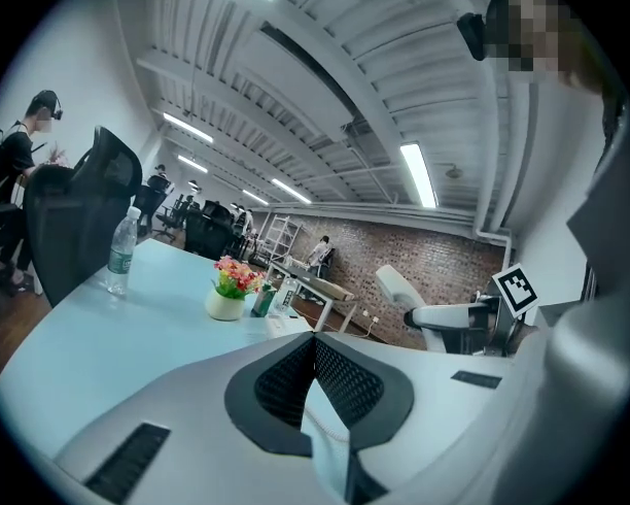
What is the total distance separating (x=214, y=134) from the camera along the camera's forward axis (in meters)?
2.790

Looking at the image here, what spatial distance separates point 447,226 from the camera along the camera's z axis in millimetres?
2280

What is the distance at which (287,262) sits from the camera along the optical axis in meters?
2.091

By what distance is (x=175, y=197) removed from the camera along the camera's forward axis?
3915 millimetres

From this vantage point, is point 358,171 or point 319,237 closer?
point 358,171

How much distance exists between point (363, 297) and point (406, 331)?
108.7 centimetres

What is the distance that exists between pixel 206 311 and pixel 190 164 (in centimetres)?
594.4

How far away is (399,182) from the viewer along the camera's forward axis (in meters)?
2.526

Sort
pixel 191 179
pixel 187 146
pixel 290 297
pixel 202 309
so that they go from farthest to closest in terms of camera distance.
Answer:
pixel 191 179 → pixel 187 146 → pixel 290 297 → pixel 202 309

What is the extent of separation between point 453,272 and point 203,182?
22.711ft

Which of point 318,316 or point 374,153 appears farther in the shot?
point 318,316

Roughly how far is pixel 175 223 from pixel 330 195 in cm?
413.2

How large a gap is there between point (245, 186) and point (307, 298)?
426.1 cm

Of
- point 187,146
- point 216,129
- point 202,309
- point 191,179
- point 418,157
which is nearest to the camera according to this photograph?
point 202,309

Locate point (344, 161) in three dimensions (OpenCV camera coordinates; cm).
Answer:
(57.7, -181.1, 280.8)

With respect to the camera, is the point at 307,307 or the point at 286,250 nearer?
the point at 307,307

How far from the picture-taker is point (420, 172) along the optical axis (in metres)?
1.463

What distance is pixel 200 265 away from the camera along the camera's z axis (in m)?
0.750

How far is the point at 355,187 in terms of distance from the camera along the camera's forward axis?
139.54 inches

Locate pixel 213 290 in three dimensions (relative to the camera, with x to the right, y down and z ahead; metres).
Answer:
(-0.318, 0.117, 0.432)

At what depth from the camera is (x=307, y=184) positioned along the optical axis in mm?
4353

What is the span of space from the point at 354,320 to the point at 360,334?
379 millimetres

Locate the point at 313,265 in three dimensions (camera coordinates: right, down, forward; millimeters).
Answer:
(-39, 318, 3816)
